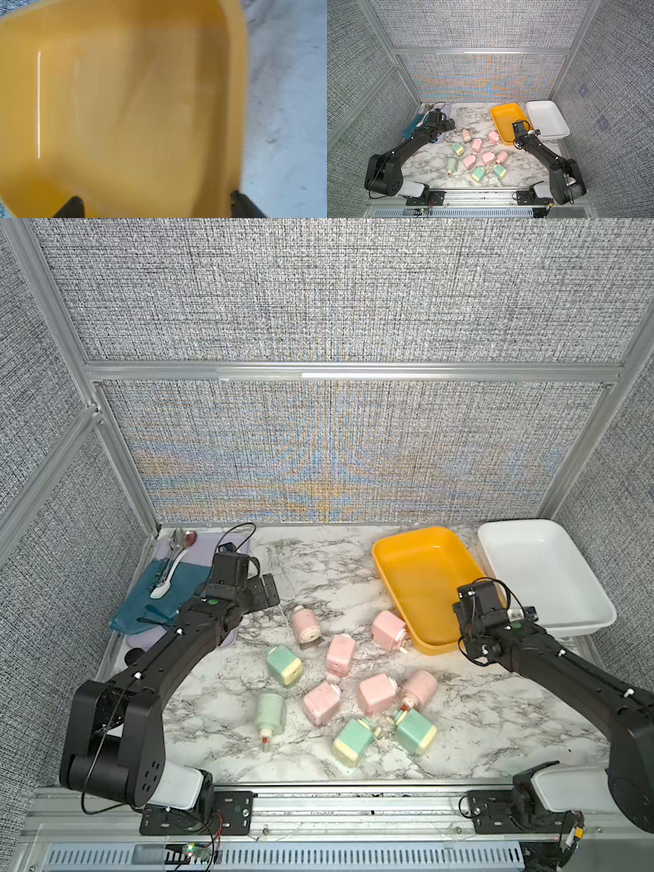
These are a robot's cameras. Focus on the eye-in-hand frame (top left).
Q1. Distance of the yellow tray near (126, 108) from the lens? Reply in plain English.
A1. I'd say 8.5 inches.

Q2. I need to center on the yellow tray near (126, 108). Shift left or right? Reply in plain English.
A2. left

